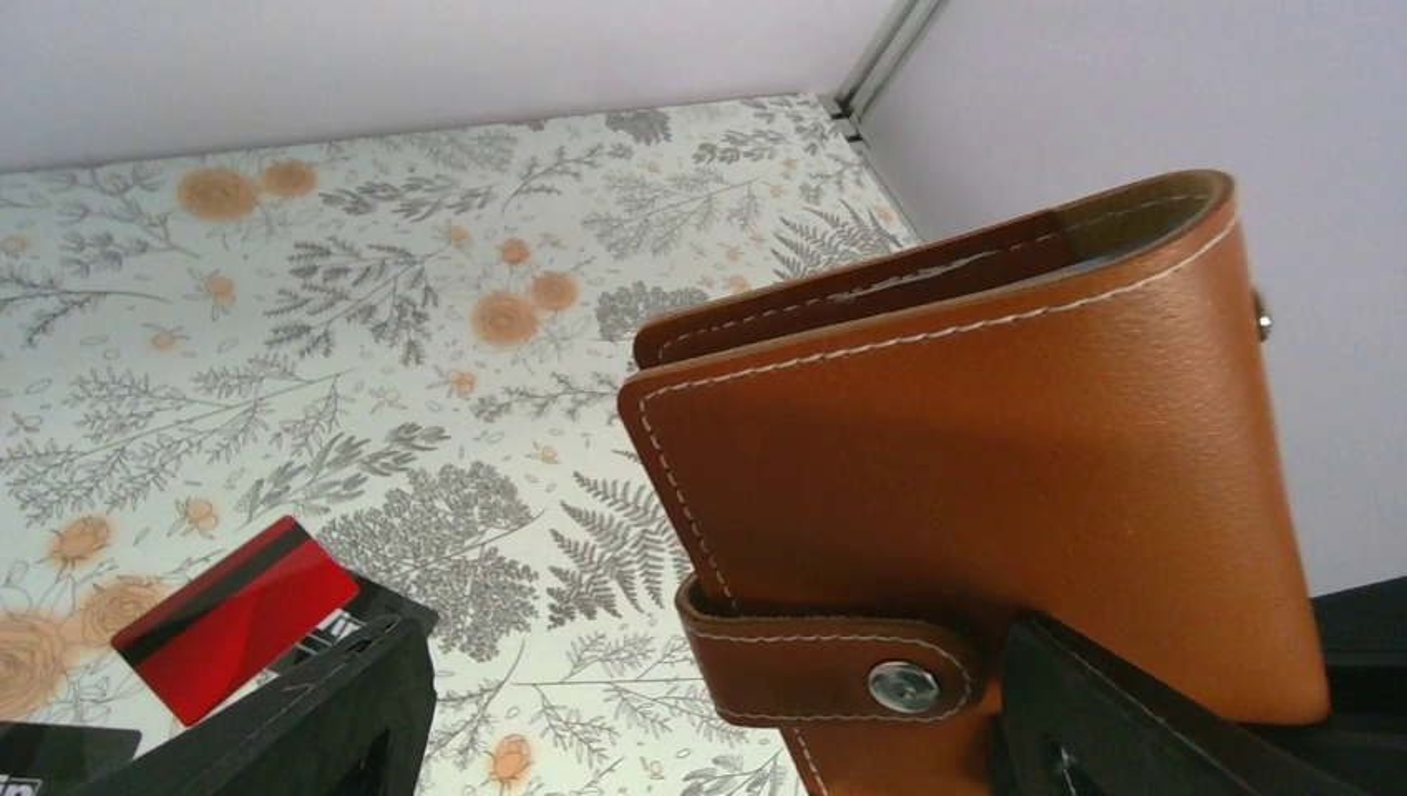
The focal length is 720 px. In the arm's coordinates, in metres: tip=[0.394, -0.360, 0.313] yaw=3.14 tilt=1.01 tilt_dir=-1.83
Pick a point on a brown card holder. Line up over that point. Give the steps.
Brown card holder: pixel (949, 427)
Going straight down, the gripper lands at: (690, 669)
Offset right in the picture ≈ 0.015 m
Offset up in the picture ≈ 0.020 m
Picture right, in the arm's axes = (cos(yaw), sin(yaw)) = (cos(3.14), sin(3.14)) = (-1.000, 0.002)
Picture up, in the arm's axes = (-sin(yaw), cos(yaw)) = (-0.002, -1.000)
Move = offset right × picture right + offset up × picture up = 0.015 × (-1.000, 0.002) + 0.020 × (-0.002, -1.000) = (-0.015, -0.020) m
Goal = tip + move = (0.394, -0.360) + (-0.015, -0.020) = (0.379, -0.380) m
Length of the move = √((-0.015)² + (-0.020)²) = 0.025 m
Lined up before moving (within 0.02 m)? 0.025 ≥ 0.02, so no
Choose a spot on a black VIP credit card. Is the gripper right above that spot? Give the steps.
Black VIP credit card: pixel (55, 755)
Going straight down, the gripper lands at: (690, 669)
Offset right in the picture ≈ -0.169 m
Offset up in the picture ≈ 0.002 m
Picture right, in the arm's axes = (cos(yaw), sin(yaw)) = (cos(3.14), sin(3.14)) = (-1.000, 0.002)
Picture up, in the arm's axes = (-sin(yaw), cos(yaw)) = (-0.002, -1.000)
Move = offset right × picture right + offset up × picture up = -0.169 × (-1.000, 0.002) + 0.002 × (-0.002, -1.000) = (0.169, -0.002) m
Goal = tip + move = (0.394, -0.360) + (0.169, -0.002) = (0.563, -0.362) m
Length of the move = √(0.169² + (-0.002)²) = 0.169 m
Lined up (within 0.02 m)? 0.169 ≥ 0.02, so no
